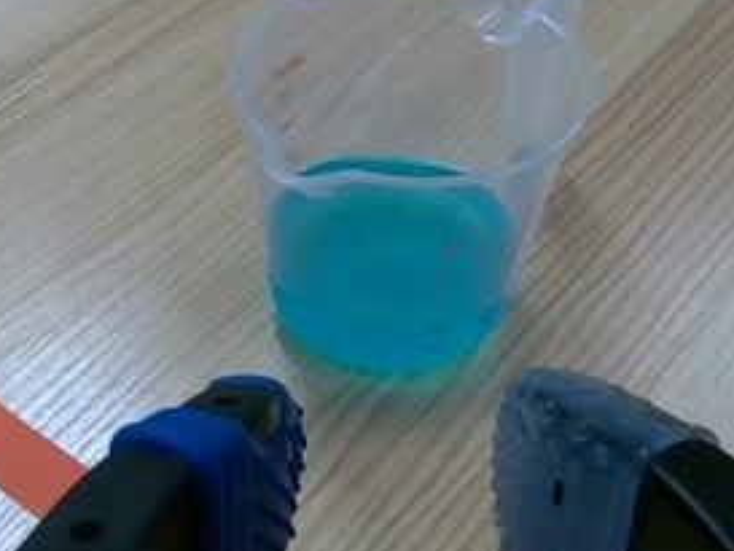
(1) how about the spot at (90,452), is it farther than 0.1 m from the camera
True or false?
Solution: True
